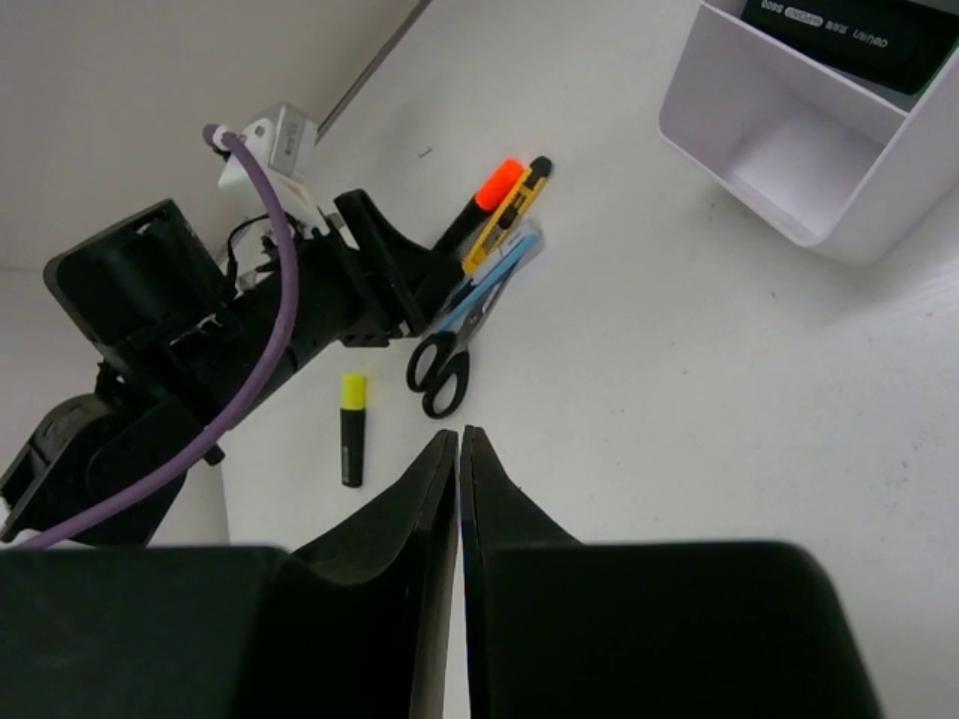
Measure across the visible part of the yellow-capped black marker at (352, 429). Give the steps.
Real size ≈ 10.3 cm
Edge pixels: (350, 487), (354, 375)
Size in the image = √((354 − 350)² + (487 − 375)²) = 112 px
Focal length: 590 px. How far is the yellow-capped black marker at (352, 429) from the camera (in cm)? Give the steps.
Distance from the camera = focal length × real size ÷ size in the image = 590 × 10.3 ÷ 112 = 54.3 cm
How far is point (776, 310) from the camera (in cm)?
28.9
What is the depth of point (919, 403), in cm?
24.7
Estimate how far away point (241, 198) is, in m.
0.342
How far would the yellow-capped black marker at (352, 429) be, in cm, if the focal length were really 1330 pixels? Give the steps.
Distance from the camera = focal length × real size ÷ size in the image = 1330 × 10.3 ÷ 112 = 122.3 cm
